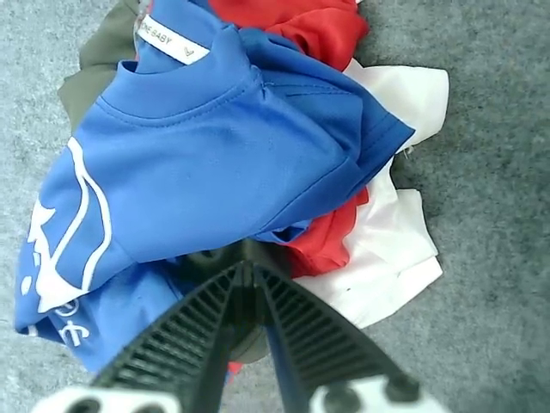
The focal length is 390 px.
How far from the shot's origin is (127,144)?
0.624ft

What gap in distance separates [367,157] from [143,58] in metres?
0.119

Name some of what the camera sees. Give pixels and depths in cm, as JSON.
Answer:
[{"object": "white shirt", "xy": [387, 258], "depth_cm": 21.6}, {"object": "red shirt", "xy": [292, 22], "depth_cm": 21.1}, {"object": "olive-green shirt", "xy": [100, 65], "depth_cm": 24.1}]

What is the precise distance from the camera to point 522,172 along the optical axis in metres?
0.245

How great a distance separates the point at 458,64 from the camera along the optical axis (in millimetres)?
250

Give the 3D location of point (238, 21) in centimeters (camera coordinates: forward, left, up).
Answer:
(22.4, 2.0, 10.6)

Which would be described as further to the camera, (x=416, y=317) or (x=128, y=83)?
(x=416, y=317)

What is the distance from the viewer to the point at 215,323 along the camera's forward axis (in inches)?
3.87

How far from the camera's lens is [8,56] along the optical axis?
312 millimetres

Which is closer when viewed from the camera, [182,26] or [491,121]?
[182,26]

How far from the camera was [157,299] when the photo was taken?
0.192 metres

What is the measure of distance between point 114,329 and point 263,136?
0.124 metres

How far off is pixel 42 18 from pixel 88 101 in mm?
129

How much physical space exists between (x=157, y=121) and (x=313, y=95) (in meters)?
0.076

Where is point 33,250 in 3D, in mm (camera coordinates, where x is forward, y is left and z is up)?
(213, 132, -24)

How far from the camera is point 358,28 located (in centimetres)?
22.3

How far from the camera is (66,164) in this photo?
7.93 inches

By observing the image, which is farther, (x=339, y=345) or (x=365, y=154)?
(x=365, y=154)
